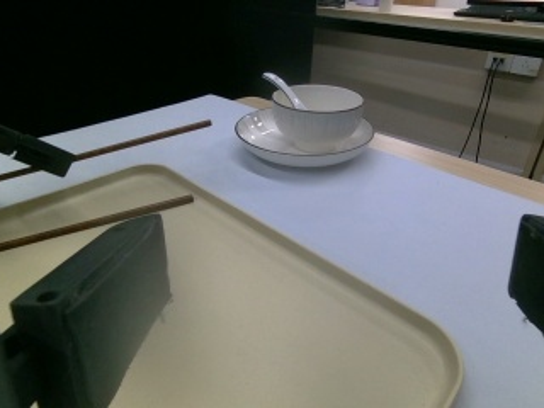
Operator: Can you measure the spot at pixel (133, 269) to the spot at pixel (351, 51) (millimeters)? Roughly is fine. Don't use digits.
Robot: One thousand eight hundred fifty-six millimetres
Operator: What's the depth to the spot at pixel (296, 300) (millimeters)? Roughly is fine. Don't use digits.
Robot: Two hundred seventy-one millimetres
Operator: Would you say the spot at pixel (133, 269) lies more than 41 millimetres from where the camera is?
Robot: Yes
Operator: Would you say the spot at pixel (298, 311) or the spot at pixel (79, 102) is farther from the camera?
Robot: The spot at pixel (79, 102)
Operator: Need the farther of the spot at pixel (301, 192) and the spot at pixel (351, 51) from the camera.
Robot: The spot at pixel (351, 51)
Operator: camera to the spot at pixel (351, 311) distance pls
Measure in millimeters. Roughly is fine. Don't use digits.
Robot: Two hundred fifty-nine millimetres
